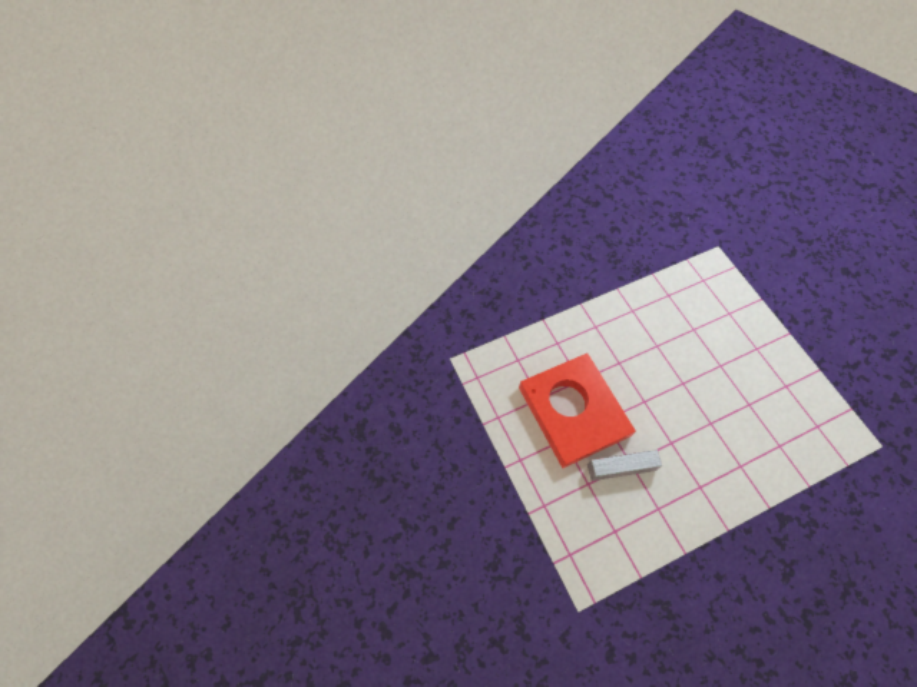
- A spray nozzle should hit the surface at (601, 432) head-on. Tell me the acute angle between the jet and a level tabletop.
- 90°.
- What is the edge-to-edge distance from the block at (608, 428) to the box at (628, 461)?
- 8 millimetres.
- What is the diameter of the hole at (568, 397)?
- 48 millimetres.
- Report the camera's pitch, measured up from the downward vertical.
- 26°.
